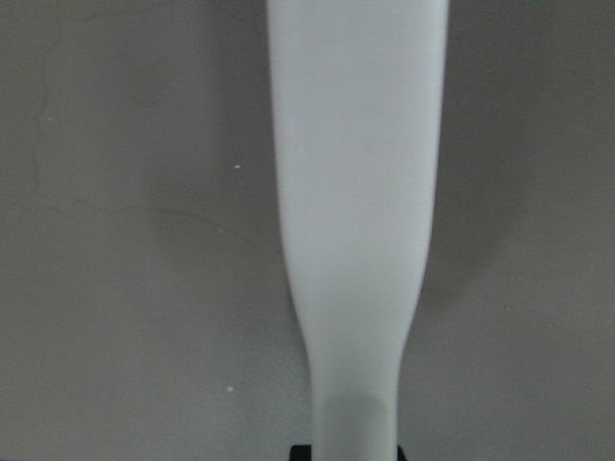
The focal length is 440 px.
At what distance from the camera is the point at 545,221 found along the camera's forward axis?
0.556 feet

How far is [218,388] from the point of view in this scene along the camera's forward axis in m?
0.205

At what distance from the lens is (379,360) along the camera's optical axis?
168 millimetres

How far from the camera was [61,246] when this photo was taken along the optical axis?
185 millimetres

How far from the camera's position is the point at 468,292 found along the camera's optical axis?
181 mm

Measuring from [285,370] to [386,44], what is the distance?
140 millimetres

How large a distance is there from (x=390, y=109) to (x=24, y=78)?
0.133 meters

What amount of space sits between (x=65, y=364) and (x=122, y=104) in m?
0.124

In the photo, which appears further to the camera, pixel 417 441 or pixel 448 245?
pixel 417 441

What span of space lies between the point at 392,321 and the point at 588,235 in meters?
0.083

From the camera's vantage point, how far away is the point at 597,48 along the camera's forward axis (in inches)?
5.84

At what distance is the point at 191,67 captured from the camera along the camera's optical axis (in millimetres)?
157

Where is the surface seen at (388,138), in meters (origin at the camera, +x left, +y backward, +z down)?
(-0.026, -0.143, -0.029)

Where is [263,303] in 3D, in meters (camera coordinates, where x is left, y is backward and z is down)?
(0.019, -0.188, 0.031)

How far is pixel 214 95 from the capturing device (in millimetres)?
160

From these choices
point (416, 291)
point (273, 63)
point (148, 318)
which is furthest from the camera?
point (148, 318)

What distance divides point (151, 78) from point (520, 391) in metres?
0.199

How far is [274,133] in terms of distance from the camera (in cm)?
16.3

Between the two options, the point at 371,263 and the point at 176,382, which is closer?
the point at 371,263

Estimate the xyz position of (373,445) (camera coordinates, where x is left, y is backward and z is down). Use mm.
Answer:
(-25, -174, 85)

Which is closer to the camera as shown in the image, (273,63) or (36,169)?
(273,63)

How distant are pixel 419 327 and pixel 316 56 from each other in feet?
0.383

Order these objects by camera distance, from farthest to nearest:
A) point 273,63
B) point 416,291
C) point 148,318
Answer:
point 148,318, point 416,291, point 273,63
